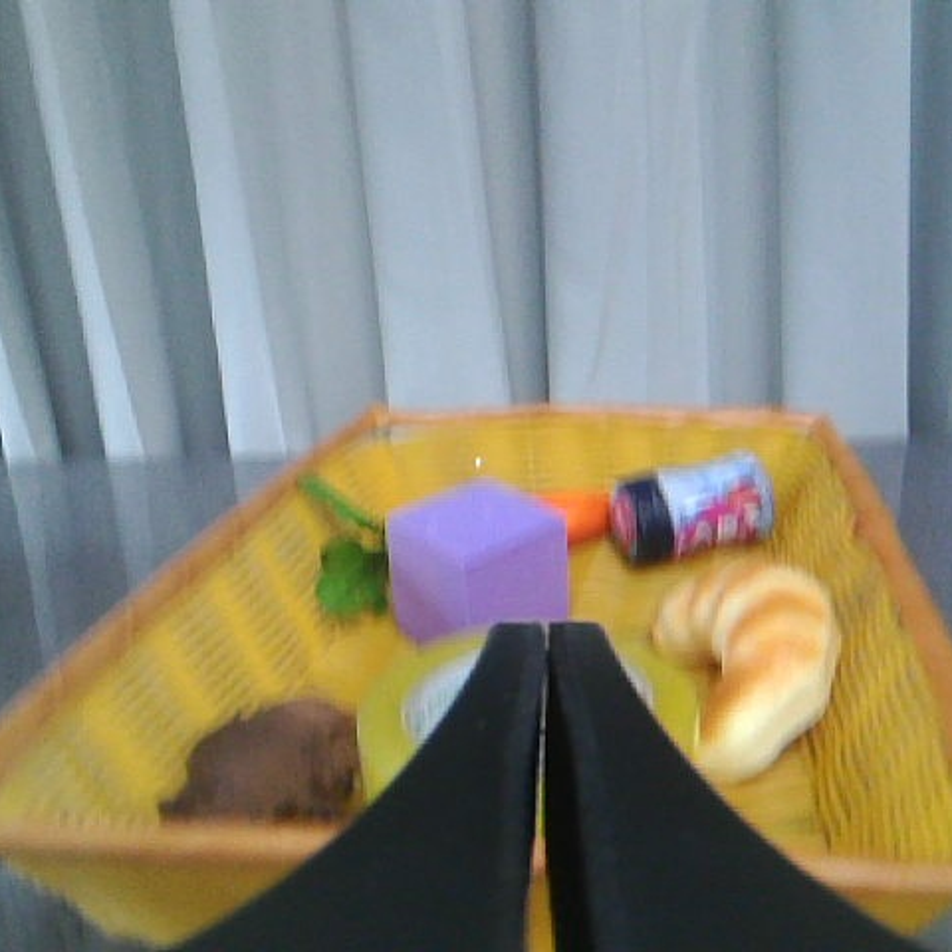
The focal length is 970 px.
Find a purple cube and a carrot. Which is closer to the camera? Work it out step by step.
Purple cube: at (478, 554), depth: about 41.0 cm
Carrot: at (584, 506), depth: about 54.3 cm
Depths: 41.0 < 54.3
Closer: purple cube
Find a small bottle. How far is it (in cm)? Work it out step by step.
Location: (681, 510)
Opposite edges: (611, 526), (771, 490)
Apparent size = sqrt((771 - 611)^2 + (526 - 490)^2) = 164 px
True size: about 8.7 cm
Distance = focal length * true size / apparent size = 970 * 8.7 / 164 = 51.5 cm
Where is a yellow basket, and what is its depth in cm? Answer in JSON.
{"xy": [893, 804], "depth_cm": 28.6}
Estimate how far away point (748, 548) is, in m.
0.532
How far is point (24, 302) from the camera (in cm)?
77.3
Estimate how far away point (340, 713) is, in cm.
36.5
